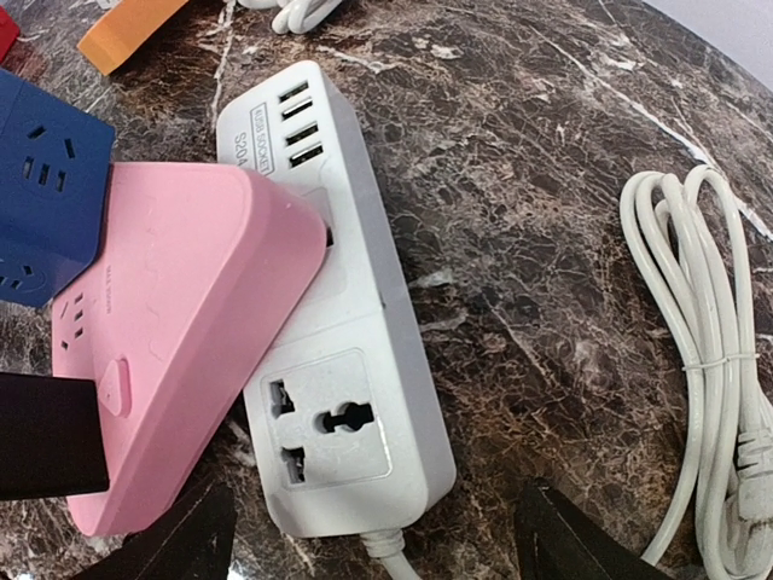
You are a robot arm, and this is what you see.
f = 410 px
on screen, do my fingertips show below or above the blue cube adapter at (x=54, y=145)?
below
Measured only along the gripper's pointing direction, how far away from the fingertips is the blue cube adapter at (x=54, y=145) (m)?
0.05
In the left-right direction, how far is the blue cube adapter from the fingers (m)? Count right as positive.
-0.11
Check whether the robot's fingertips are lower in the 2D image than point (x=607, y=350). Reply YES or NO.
YES
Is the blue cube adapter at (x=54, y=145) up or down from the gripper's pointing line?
up
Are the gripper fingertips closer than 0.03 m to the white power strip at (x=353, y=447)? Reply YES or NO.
YES
